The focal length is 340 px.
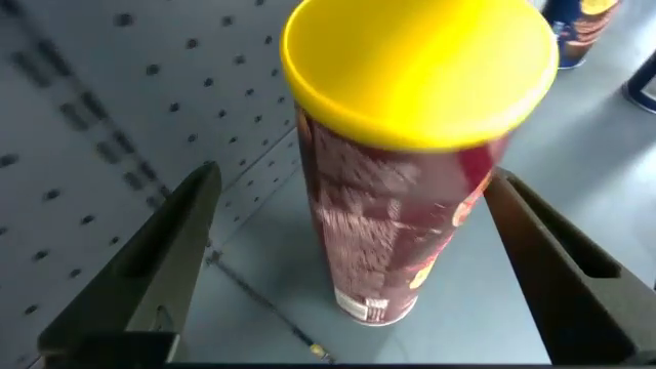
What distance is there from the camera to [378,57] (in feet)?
0.270

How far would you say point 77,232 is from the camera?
186 mm

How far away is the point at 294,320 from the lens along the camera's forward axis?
9.85 inches

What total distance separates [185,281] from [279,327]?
17.1cm

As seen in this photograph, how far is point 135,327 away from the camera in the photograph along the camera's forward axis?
0.069m

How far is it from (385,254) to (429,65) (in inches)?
2.96

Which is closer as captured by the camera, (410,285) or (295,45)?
(295,45)

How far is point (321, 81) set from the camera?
0.082 m

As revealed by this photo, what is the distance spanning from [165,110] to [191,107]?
1.6 centimetres

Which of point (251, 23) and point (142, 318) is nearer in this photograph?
point (142, 318)

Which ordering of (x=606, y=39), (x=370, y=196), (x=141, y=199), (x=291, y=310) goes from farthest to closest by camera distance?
(x=606, y=39)
(x=291, y=310)
(x=141, y=199)
(x=370, y=196)

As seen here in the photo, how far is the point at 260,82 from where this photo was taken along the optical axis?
0.799ft

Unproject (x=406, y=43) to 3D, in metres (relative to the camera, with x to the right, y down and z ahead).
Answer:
(0.019, -0.037, 0.083)

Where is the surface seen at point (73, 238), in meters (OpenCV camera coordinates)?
(-0.139, 0.025, 0.186)

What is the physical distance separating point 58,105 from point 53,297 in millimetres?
113

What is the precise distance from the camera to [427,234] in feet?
0.385

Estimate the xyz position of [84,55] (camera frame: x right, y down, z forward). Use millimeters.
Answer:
(-107, -60, 149)

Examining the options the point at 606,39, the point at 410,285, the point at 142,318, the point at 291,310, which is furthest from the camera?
the point at 606,39

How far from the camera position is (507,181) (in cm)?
11.0

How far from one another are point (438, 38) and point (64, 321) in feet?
0.336

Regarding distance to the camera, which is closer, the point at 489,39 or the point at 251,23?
the point at 489,39

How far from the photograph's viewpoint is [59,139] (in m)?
0.158
